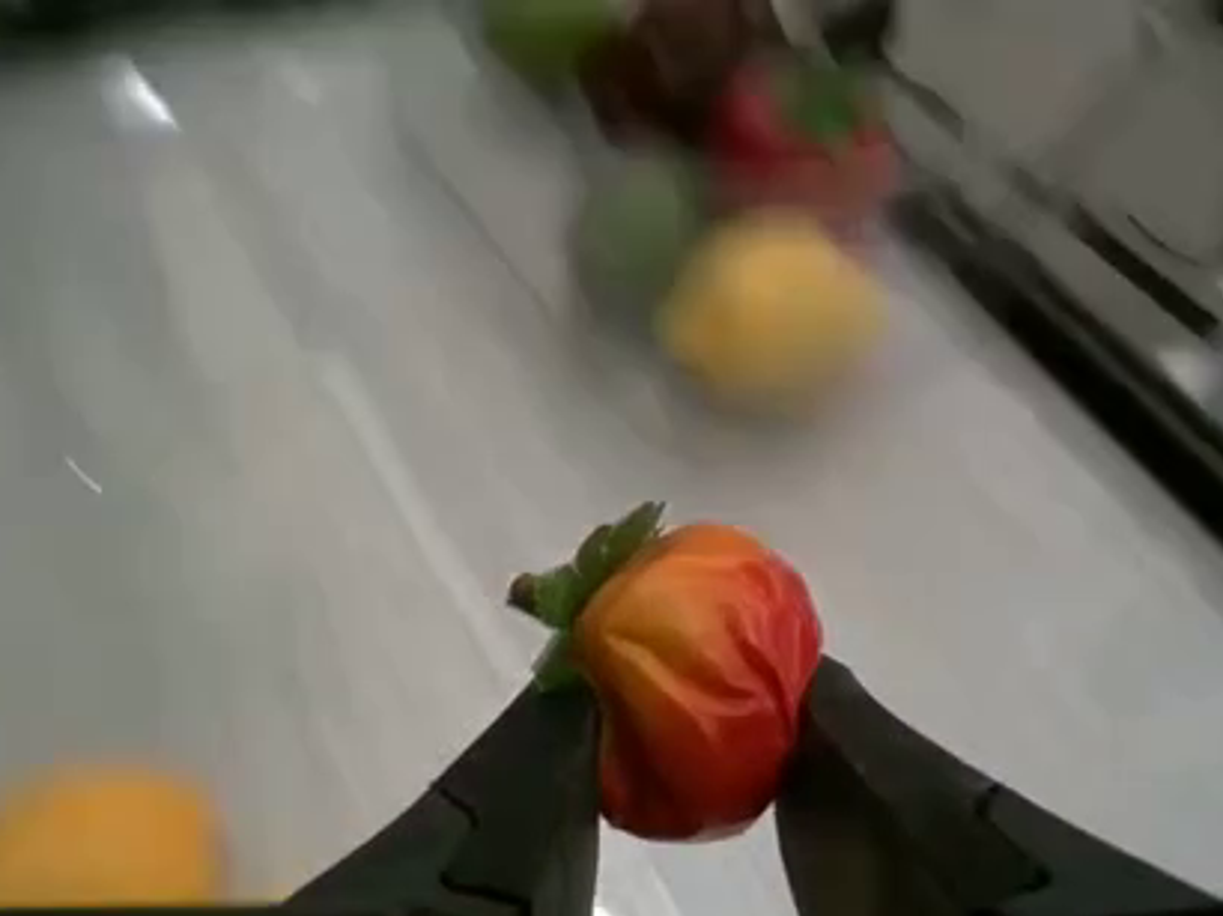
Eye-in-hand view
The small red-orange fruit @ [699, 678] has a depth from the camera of 0.09 m.
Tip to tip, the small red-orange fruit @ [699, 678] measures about 0.03 m.
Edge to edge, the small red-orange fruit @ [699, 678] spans 0.02 m.
